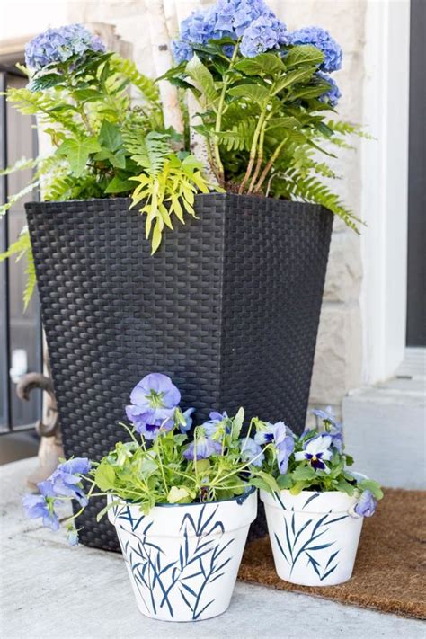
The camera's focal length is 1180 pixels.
Input: What's the depth to the white ceramic flower pot at x=183, y=554?
A: 9.0 feet
B: 16.1 feet
C: 28.8 feet
D: 5.0 feet
Output: D
Input: How far is the plant stem at x=220, y=117 from me, looking through this camera?
A: 11.9 feet
B: 5.6 feet
C: 25.6 feet
Output: B
Input: depth of the large black woven planter at x=177, y=313
A: 2.1 feet
B: 3.4 feet
C: 5.5 feet
D: 1.3 feet
Output: C
Input: What is the depth separation between the surface at x=249, y=363 and the surface at x=365, y=419, the farther of the two?
A: 1.4 feet
B: 2.5 feet
C: 4.4 feet
D: 7.8 feet
Output: A
Input: Now find how far the plant stem at x=220, y=117 is from the white ceramic flower pot at x=183, y=554.
A: 13.1 feet
B: 3.8 feet
C: 7.0 feet
D: 2.0 feet
Output: D
Input: The surface at x=274, y=284 — depth?
A: 1.4 feet
B: 11.7 feet
C: 2.8 feet
D: 5.7 feet
Output: D
